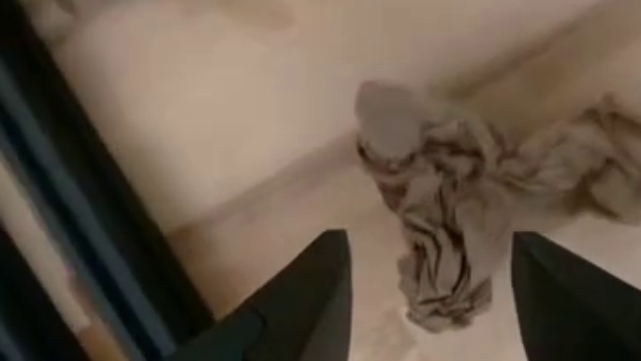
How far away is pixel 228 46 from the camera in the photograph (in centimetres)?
17.4

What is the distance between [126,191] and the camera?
19.2 centimetres

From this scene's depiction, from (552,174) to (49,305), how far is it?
6.78 inches

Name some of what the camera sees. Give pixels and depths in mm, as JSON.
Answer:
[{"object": "crumpled brown paper wad", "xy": [496, 191], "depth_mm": 136}]

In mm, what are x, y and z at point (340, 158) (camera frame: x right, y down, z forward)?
(6, -7, 169)

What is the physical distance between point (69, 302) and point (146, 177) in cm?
5.5

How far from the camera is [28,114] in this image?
0.184 metres

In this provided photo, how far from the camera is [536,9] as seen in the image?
14.2cm

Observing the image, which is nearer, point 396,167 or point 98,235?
point 396,167

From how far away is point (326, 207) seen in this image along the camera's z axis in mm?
173

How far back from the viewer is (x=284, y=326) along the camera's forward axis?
0.068 m

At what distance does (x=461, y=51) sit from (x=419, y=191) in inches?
1.76

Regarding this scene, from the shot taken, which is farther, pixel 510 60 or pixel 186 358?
pixel 510 60

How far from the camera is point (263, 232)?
18.2 centimetres

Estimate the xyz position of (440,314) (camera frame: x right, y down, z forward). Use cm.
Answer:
(3.0, 3.3, 14.0)

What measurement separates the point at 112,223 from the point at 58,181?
2.1 cm

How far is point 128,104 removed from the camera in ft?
0.622

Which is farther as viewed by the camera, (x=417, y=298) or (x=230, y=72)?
(x=230, y=72)
